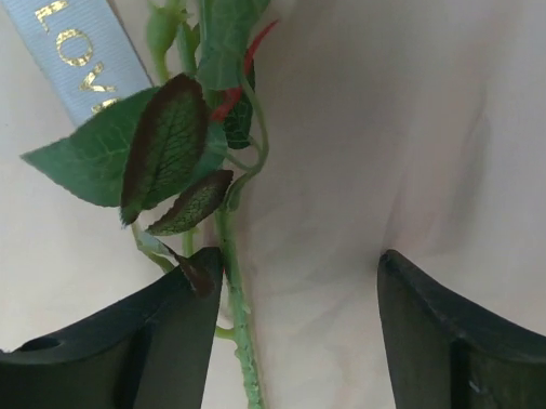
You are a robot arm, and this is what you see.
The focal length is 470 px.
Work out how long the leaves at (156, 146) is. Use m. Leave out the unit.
0.028
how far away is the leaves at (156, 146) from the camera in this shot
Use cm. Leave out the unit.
8.8
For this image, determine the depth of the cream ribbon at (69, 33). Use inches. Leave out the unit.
4.7
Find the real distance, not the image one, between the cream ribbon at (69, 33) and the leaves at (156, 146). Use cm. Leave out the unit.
5.7
